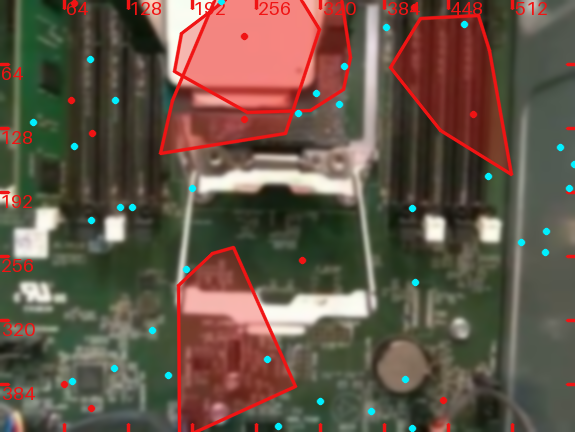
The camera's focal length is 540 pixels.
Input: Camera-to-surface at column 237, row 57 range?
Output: The surface at column 237, row 57 sits about 155 mm away.
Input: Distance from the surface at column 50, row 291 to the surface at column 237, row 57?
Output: Close to 119 mm.
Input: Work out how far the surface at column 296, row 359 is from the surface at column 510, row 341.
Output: It's about 83 mm.
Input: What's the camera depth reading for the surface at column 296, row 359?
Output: About 209 mm from the camera.
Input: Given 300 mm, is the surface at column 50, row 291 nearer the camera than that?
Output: yep
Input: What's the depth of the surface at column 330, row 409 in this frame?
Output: Its depth is about 211 mm.
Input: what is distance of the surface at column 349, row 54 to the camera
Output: 206 mm or so.
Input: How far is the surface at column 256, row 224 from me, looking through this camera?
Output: Somewhere near 208 mm.
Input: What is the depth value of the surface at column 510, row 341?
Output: About 207 mm from the camera.
